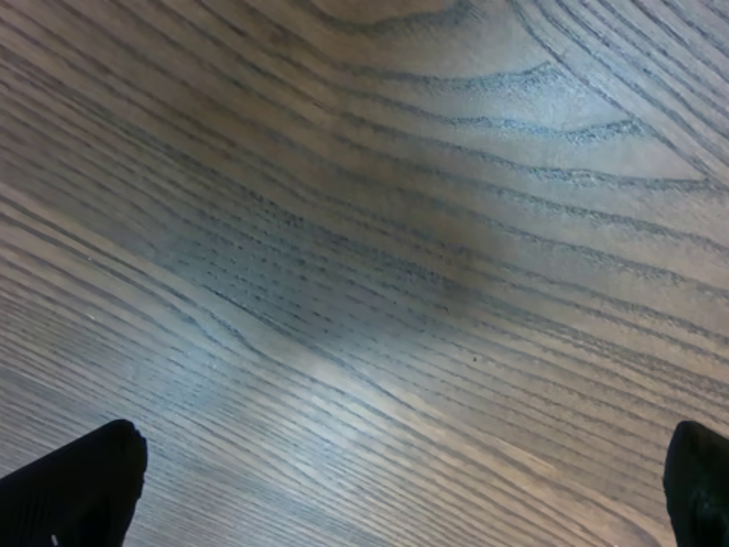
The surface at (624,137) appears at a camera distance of 15.1 cm.
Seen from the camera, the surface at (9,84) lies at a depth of 15.9 cm.
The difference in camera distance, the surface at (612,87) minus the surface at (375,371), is -4.3 cm.
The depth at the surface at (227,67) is 15.3 cm.
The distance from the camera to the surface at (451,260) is 17.1 cm.
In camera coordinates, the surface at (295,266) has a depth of 17.5 cm.
